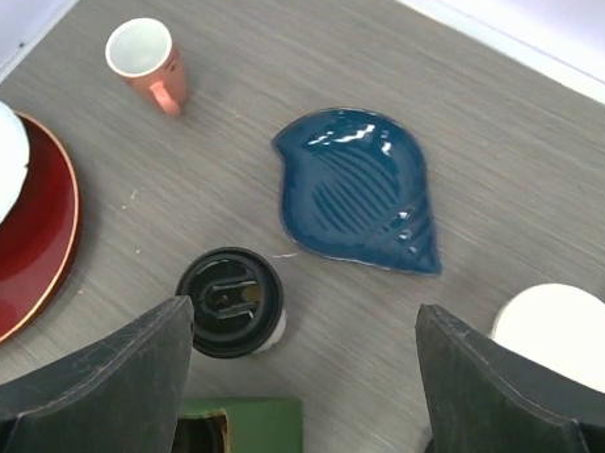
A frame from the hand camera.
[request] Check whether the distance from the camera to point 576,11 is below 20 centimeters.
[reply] No
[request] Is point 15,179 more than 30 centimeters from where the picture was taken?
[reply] Yes
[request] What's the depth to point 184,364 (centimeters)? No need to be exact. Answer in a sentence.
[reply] Measured from the camera, point 184,364 is 14 centimeters away.
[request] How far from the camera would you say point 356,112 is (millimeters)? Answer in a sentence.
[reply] From where the picture was taken, point 356,112 is about 539 millimeters away.
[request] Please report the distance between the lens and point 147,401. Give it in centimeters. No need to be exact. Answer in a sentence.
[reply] The range from the camera to point 147,401 is 11 centimeters.
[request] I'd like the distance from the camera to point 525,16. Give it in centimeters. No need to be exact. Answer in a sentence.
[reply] Point 525,16 is at a depth of 56 centimeters.
